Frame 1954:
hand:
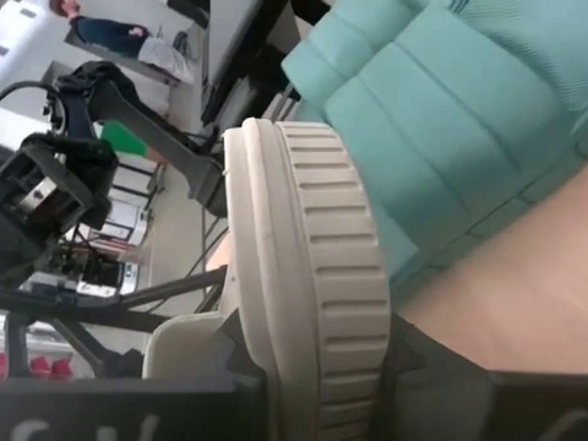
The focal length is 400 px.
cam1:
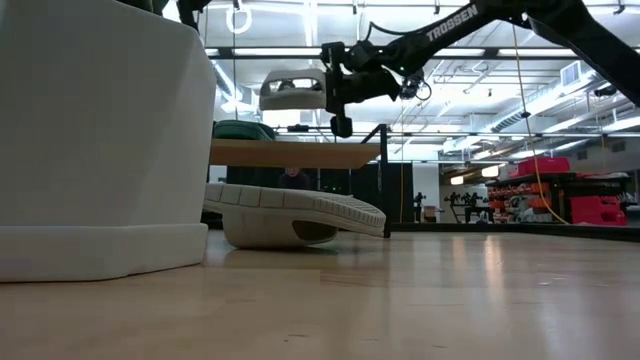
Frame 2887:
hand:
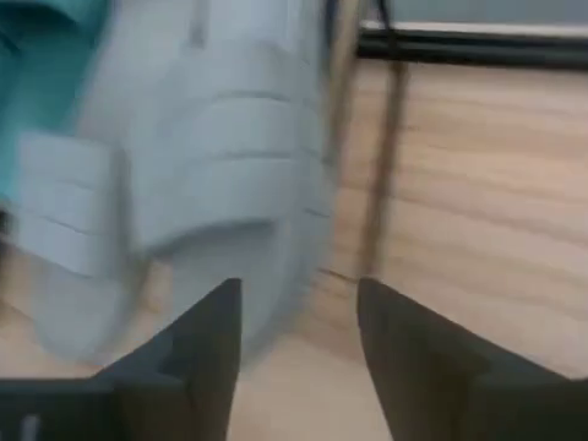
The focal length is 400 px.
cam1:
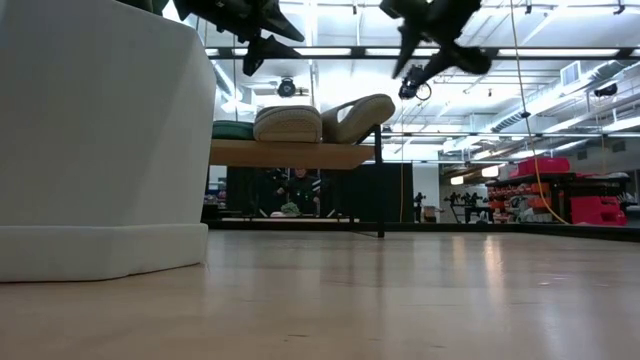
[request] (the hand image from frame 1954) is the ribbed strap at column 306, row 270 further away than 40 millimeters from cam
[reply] Yes.
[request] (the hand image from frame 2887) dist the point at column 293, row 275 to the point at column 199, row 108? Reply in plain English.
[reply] They're about 74 millimeters apart.
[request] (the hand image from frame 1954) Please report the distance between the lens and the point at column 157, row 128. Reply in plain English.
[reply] Close to 569 millimeters.
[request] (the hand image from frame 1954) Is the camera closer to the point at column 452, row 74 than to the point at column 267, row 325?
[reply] No.
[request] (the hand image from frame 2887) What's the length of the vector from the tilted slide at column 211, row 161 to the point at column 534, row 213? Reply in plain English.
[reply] About 271 millimeters, straight-line.
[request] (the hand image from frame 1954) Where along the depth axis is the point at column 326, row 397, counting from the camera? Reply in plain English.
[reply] It's about 68 millimeters away.
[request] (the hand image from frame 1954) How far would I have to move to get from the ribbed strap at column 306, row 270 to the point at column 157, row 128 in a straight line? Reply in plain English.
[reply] ~558 millimeters
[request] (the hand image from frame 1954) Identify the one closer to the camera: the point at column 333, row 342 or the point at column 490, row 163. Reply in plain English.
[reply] The point at column 333, row 342, I think.
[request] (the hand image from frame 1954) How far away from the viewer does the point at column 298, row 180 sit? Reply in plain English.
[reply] Its depth is about 77 millimeters.
